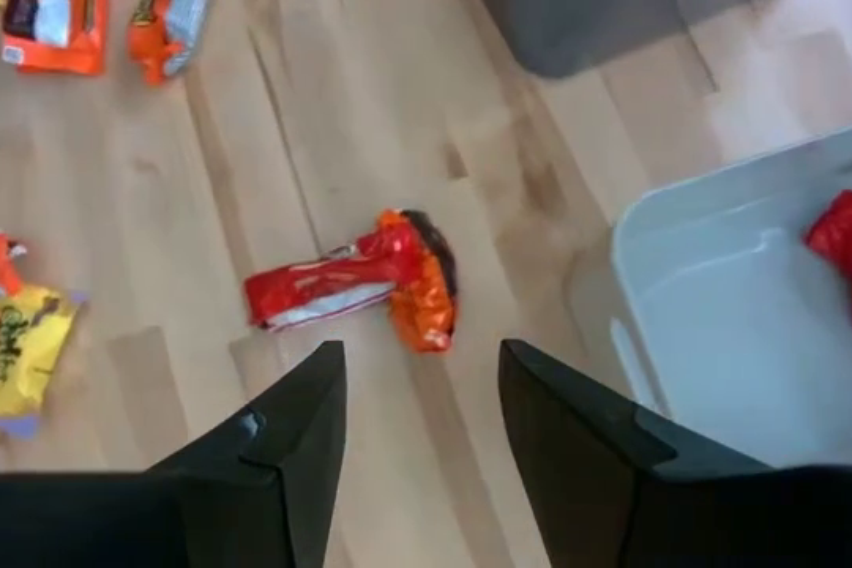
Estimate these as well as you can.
Input: Would the gripper still be short of the red-and-orange packet @ (360,286) after advancing 6.4 cm in the direction it points?
A) No
B) Yes
Output: B) Yes
Input: If the hand keeps moving straight where it points, how far until the fingertips are level with the grey bin @ (745,316)?
A) 7 cm
B) 13 cm
Output: B) 13 cm
Input: State whether the grey bin @ (745,316) appears left or right of the gripper.
A) right
B) left
Output: A) right
Input: can u tell if the red-and-orange packet @ (360,286) is left or right of gripper
A) right
B) left
Output: B) left
